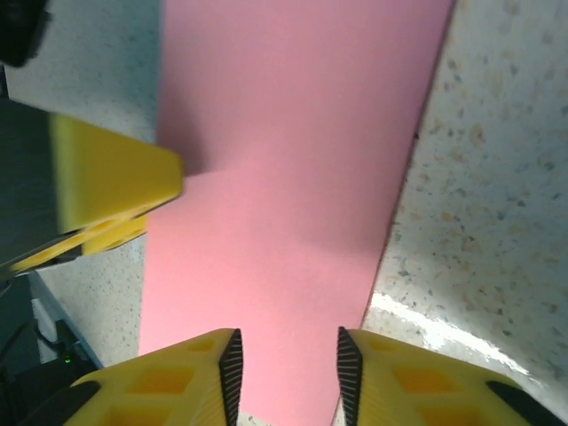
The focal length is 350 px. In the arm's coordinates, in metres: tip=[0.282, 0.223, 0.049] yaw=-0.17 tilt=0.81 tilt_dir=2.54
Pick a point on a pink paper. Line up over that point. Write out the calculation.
Pink paper: at (293, 99)
Going straight down, the gripper lands at: (369, 301)
Offset right in the image ~ -0.032 m
Offset up in the image ~ 0.072 m
Image right, in the arm's axes = (cos(yaw), sin(yaw)) = (cos(-0.17), sin(-0.17)) = (0.986, -0.169)
Image up, in the arm's axes = (-sin(yaw), cos(yaw)) = (0.169, 0.986)
Move = offset right * image right + offset up * image up = -0.032 * (0.986, -0.169) + 0.072 * (0.169, 0.986) = (-0.019, 0.076) m
Goal = tip + move = (0.282, 0.223) + (-0.019, 0.076) = (0.263, 0.299) m
Length of the move = sqrt((-0.019)**2 + 0.076**2) = 0.078 m
Lined up before the move (within 0.02 m)? 0.078 >= 0.02, so no
